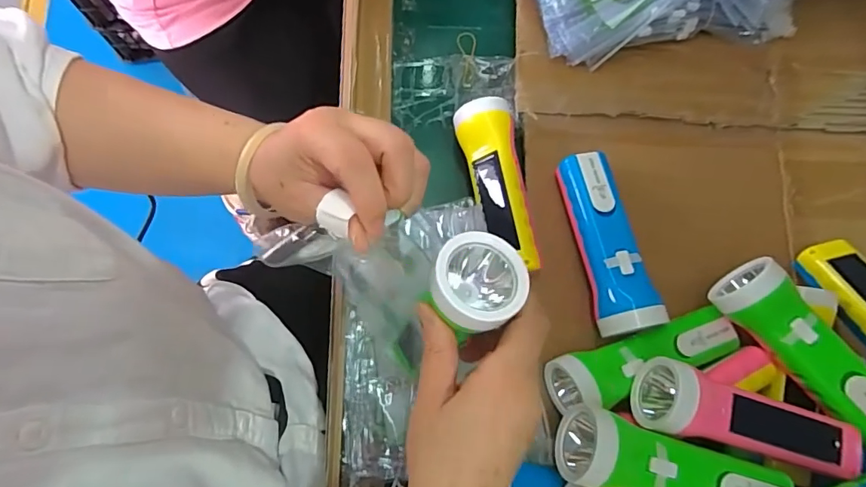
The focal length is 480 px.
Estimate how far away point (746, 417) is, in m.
0.33
